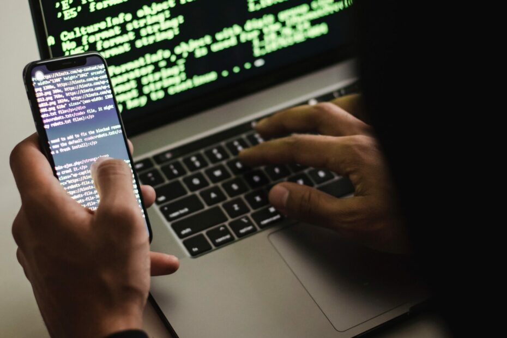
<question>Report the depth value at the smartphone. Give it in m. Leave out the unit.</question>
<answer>0.574</answer>
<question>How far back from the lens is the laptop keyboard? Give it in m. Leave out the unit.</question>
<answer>0.663</answer>
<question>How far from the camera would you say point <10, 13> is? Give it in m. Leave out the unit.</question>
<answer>0.677</answer>
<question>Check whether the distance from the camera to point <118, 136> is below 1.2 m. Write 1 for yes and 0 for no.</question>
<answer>1</answer>
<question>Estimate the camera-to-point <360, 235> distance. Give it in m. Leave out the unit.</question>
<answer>0.604</answer>
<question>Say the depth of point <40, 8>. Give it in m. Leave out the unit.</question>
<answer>0.604</answer>
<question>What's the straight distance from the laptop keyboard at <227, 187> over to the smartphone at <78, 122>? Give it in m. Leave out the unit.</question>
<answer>0.144</answer>
